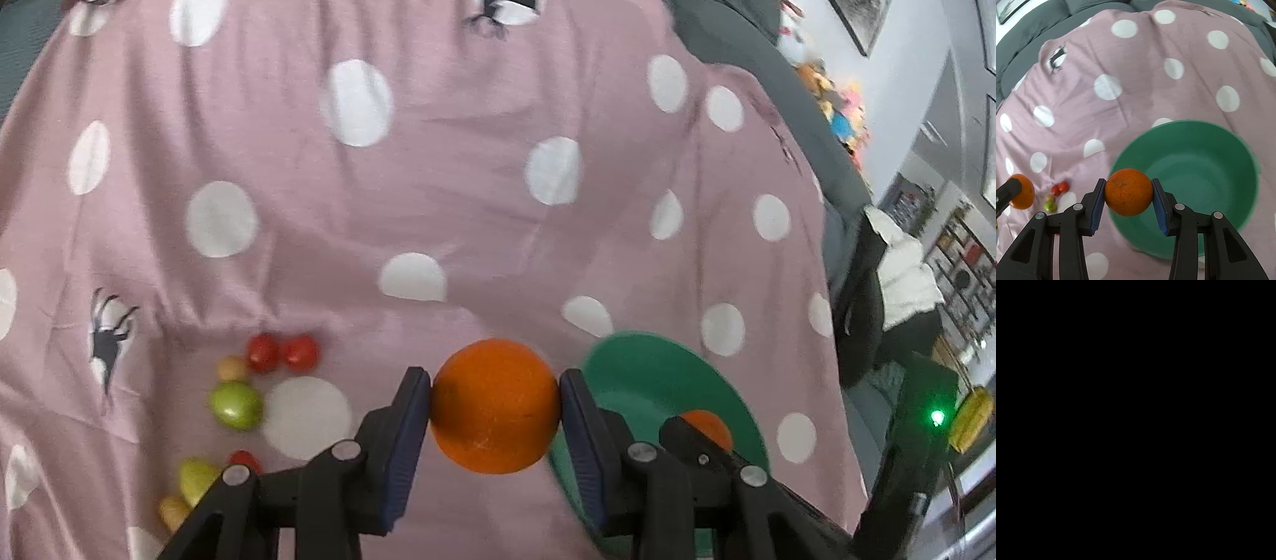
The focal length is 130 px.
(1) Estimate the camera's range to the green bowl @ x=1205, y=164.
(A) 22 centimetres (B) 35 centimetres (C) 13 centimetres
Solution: (A) 22 centimetres
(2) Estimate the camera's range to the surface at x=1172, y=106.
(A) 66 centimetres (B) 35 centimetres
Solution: (B) 35 centimetres
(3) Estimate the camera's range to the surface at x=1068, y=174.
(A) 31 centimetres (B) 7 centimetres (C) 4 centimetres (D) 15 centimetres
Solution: (A) 31 centimetres
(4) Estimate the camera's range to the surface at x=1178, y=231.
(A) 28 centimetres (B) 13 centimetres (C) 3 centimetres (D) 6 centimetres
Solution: (D) 6 centimetres
